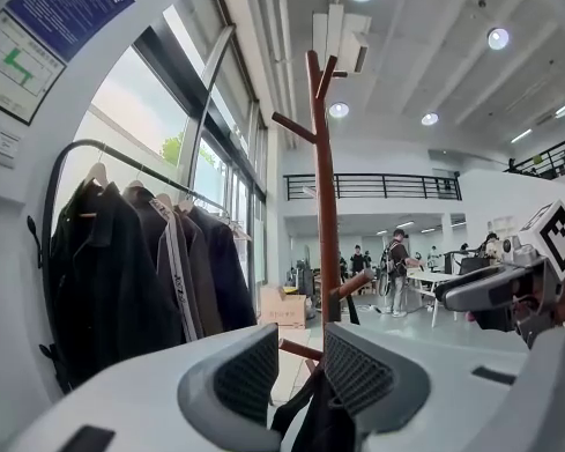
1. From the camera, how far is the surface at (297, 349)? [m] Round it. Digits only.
0.2
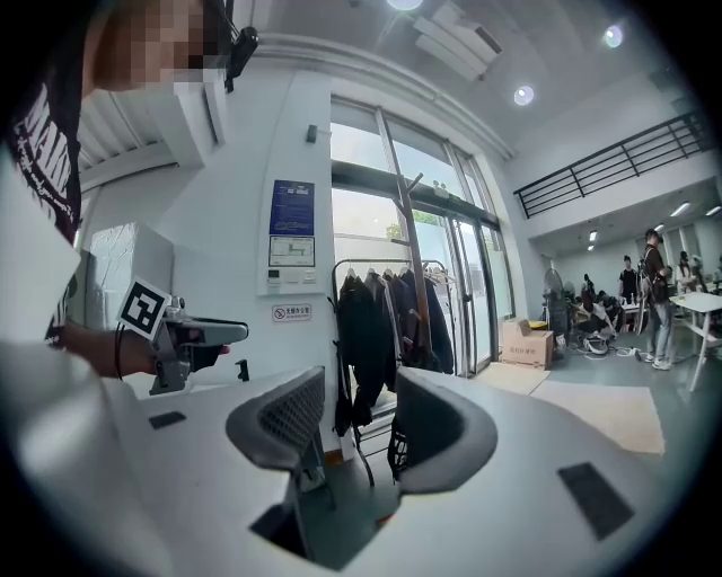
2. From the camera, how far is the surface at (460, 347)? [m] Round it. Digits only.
2.0
